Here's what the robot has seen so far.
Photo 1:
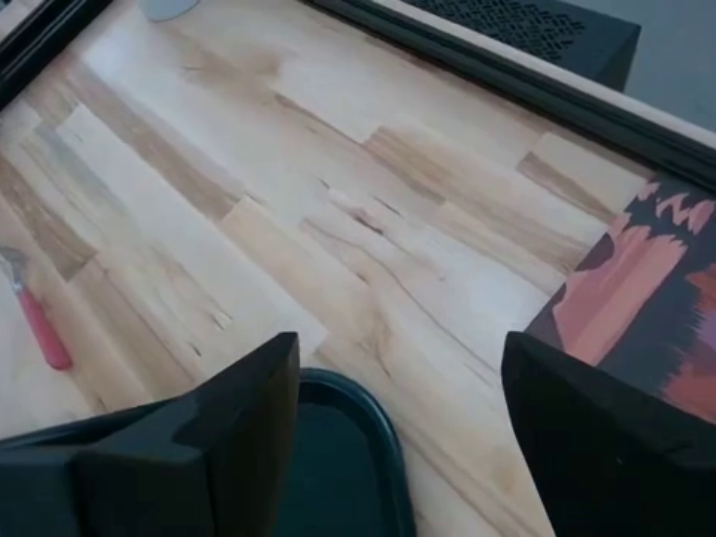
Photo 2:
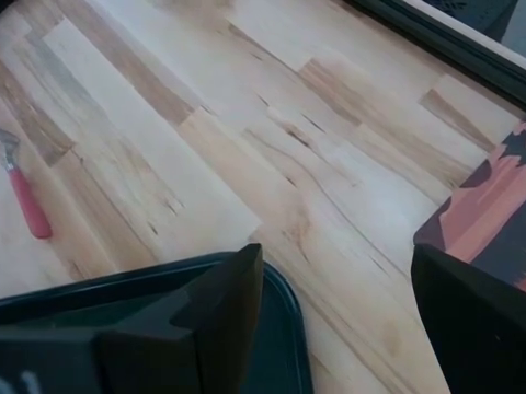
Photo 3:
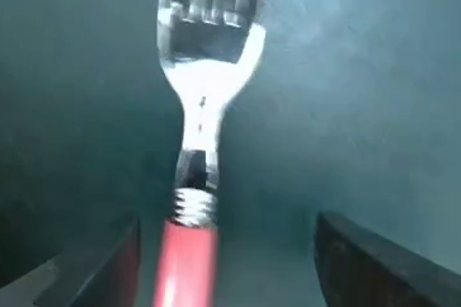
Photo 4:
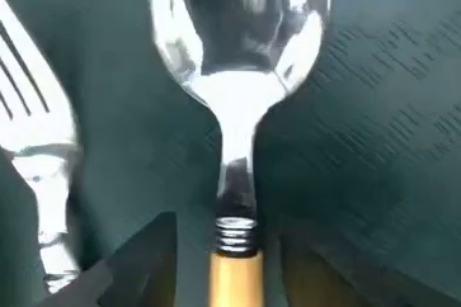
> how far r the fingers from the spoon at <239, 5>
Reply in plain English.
56 millimeters away.
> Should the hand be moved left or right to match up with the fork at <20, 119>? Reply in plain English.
It's left for the fork at <20, 119>.
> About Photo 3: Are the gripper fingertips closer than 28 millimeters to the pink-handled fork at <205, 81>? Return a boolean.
false
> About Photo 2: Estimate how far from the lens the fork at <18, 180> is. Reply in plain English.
Maybe 403 millimeters.
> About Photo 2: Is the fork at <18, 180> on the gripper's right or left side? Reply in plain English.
Left for the fork at <18, 180>.
